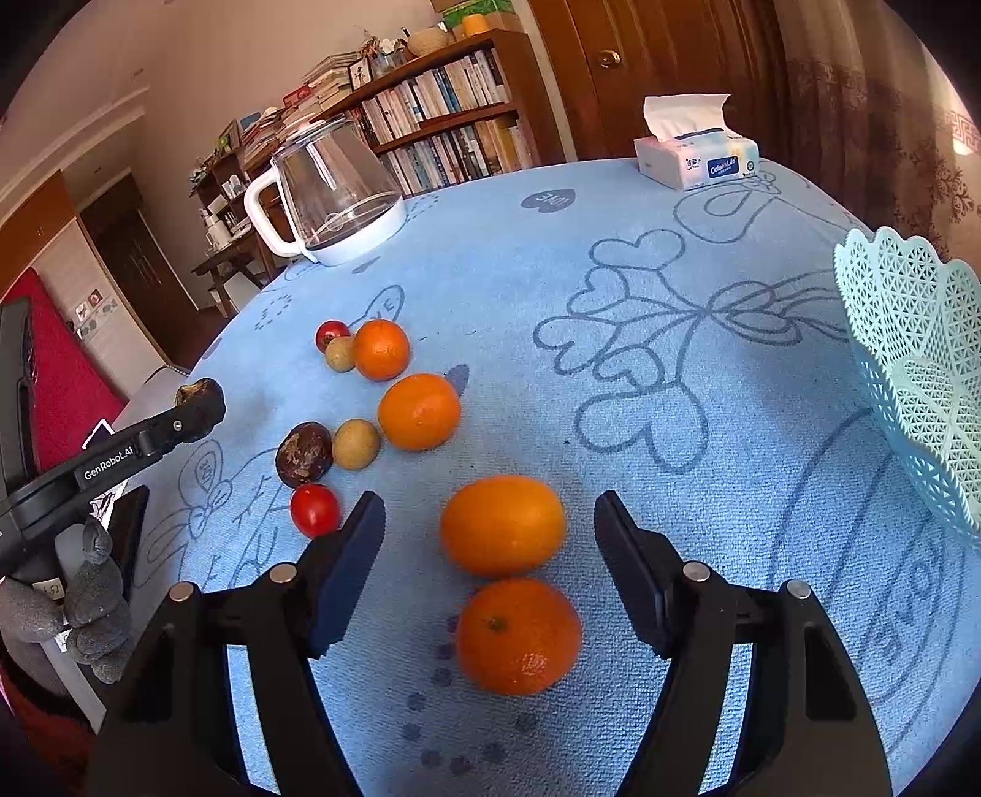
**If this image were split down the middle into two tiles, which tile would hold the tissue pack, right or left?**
right

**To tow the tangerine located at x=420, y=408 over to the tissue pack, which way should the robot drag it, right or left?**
right

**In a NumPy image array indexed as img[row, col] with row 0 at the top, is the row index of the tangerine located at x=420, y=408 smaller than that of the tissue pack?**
no

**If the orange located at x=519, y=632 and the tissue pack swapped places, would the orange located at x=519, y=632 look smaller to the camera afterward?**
yes

